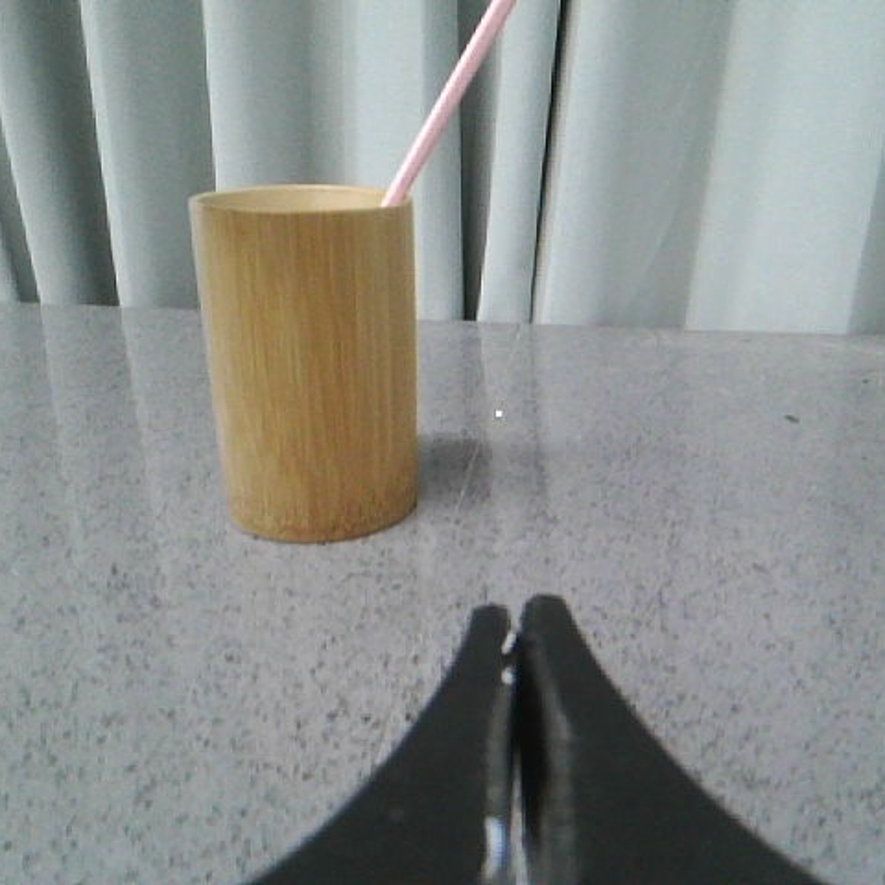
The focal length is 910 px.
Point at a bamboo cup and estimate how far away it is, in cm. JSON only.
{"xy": [306, 266], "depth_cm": 31.8}
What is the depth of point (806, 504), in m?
0.399
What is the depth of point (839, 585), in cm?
33.5
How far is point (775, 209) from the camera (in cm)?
66.6
